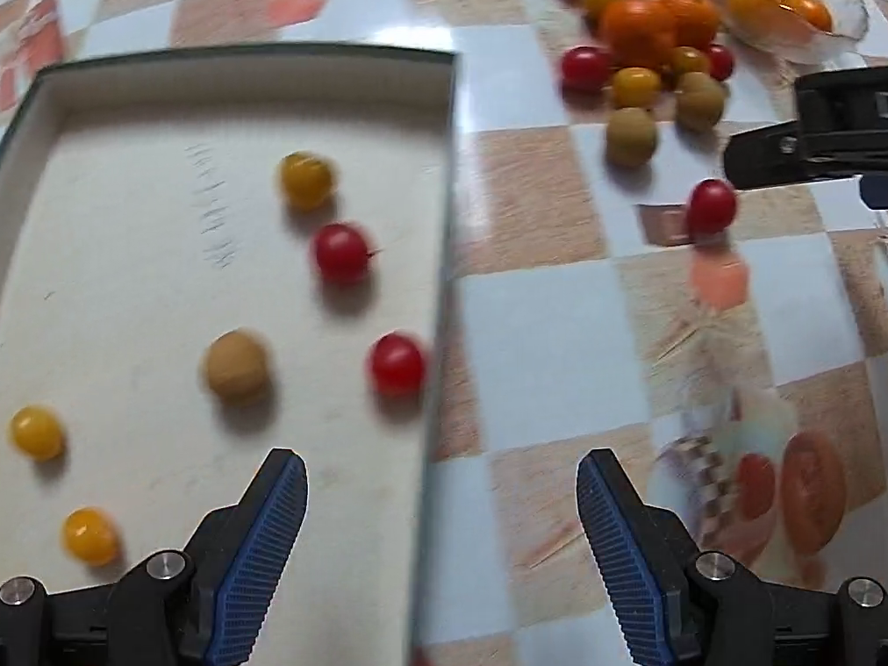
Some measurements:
### If crop_x is updated from the red tomato seen at 394,358's center x to the yellow cherry tomato seen at 39,433's center x, does the crop move toward the right or left? Return JSON.
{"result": "left"}

### Rotate the picture 90 degrees clockwise. Does the red tomato seen at 394,358 end up below or above the yellow cherry tomato seen at 39,433? Return JSON.
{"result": "below"}

